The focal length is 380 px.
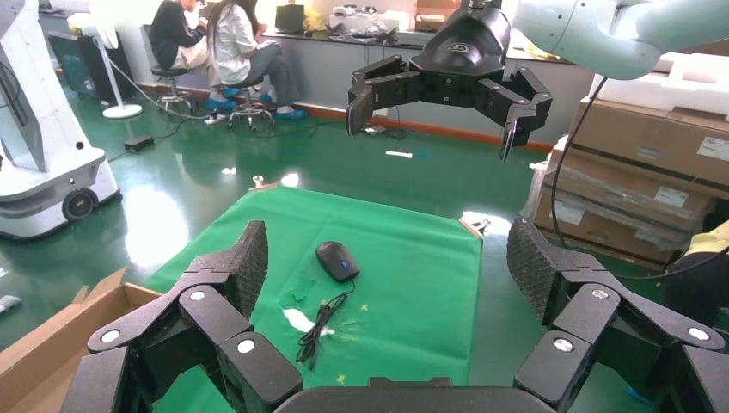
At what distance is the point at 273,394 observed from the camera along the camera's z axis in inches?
2.86

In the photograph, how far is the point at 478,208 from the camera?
2.475 meters

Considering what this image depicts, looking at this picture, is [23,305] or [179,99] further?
[179,99]

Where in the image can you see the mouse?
[338,261]

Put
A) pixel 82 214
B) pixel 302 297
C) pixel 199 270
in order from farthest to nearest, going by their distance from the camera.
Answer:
pixel 82 214, pixel 302 297, pixel 199 270

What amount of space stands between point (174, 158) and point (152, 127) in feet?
2.325

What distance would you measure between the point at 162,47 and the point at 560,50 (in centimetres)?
355.6

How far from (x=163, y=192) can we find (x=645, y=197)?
108.48 inches

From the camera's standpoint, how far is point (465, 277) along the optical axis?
0.729 meters

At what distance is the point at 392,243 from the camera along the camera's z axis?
805 millimetres

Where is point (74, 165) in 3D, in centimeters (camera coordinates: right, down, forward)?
(-162.8, -25.4, 207.1)

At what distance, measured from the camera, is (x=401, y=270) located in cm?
73.4

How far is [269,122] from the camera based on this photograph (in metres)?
3.561

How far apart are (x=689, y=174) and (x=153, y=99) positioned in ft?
14.528

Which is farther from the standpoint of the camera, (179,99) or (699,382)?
(179,99)

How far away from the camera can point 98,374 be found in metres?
0.079

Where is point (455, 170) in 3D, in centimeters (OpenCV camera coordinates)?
(69.8, -31.3, 291.1)

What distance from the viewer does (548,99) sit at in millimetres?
291
